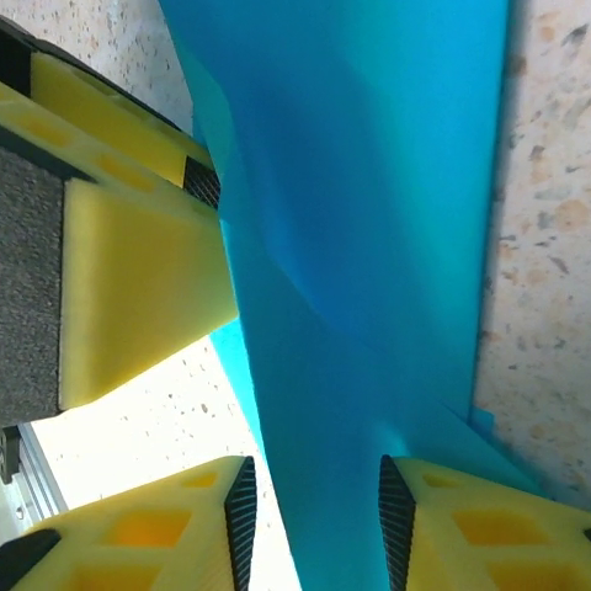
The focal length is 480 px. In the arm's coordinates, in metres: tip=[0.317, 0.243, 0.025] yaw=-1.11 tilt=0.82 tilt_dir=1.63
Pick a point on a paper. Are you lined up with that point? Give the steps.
Paper: pixel (371, 184)
Going straight down, the gripper lands at: (350, 461)
Offset right in the picture ≈ 0.000 m
Offset up in the picture ≈ 0.056 m
Picture right, in the arm's axes = (cos(yaw), sin(yaw)) = (cos(-1.11), sin(-1.11)) = (0.445, -0.896)
Picture up, in the arm's axes = (-sin(yaw), cos(yaw)) = (0.896, 0.445)
Move = offset right × picture right + offset up × picture up = 0.000 × (0.445, -0.896) + 0.056 × (0.896, 0.445) = (0.050, 0.025) m
New position = tip + move = (0.317, 0.243) + (0.050, 0.025) = (0.367, 0.268) m
Distance to move = √(0.050² + 0.025²) = 0.056 m
Lined up (within 0.02 m)? 0.056 ≥ 0.02, so no
